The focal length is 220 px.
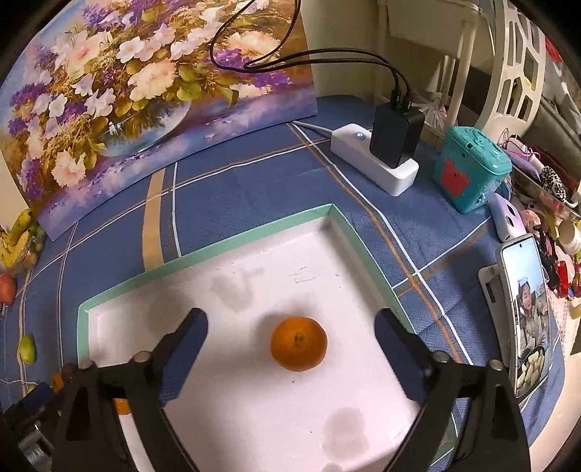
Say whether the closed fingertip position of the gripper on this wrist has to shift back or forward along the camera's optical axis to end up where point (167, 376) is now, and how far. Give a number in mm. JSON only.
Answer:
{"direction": "back", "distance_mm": 67}

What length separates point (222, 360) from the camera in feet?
0.508

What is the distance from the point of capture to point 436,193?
22.4 centimetres

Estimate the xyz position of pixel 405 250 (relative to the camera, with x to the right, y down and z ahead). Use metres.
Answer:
(0.110, 0.001, 0.190)

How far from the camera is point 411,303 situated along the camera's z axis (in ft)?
0.545

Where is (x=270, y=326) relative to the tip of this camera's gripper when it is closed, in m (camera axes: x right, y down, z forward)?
(-0.016, 0.025, 0.038)

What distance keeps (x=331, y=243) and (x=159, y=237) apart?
7.23 inches

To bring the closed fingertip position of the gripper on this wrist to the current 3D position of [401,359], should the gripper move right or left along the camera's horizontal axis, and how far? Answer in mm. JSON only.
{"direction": "right", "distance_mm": 44}

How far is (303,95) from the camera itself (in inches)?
11.82

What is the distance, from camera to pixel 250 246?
19.3 cm

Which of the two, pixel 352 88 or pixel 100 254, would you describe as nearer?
pixel 100 254

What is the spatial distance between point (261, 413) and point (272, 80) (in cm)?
40.4

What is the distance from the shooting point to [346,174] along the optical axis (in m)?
0.252

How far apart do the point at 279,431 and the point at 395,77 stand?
0.305 meters

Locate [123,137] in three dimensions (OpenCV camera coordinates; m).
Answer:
(-0.252, -0.169, 0.236)

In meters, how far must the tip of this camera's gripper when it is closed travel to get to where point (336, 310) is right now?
0.056

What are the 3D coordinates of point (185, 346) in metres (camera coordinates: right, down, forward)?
(-0.044, 0.041, 0.080)

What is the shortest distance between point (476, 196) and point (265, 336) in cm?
26.4

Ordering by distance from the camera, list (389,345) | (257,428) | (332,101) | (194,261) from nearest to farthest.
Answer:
(389,345)
(257,428)
(194,261)
(332,101)

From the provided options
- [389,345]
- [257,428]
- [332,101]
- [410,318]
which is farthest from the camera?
[332,101]

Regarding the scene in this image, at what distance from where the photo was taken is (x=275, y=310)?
6.86 inches

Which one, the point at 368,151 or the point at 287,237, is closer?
the point at 287,237

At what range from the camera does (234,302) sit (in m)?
0.180

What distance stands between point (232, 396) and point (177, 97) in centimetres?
36.4

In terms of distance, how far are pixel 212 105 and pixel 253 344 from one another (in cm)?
31.7

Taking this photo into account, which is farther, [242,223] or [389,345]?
[242,223]

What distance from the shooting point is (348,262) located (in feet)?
0.616
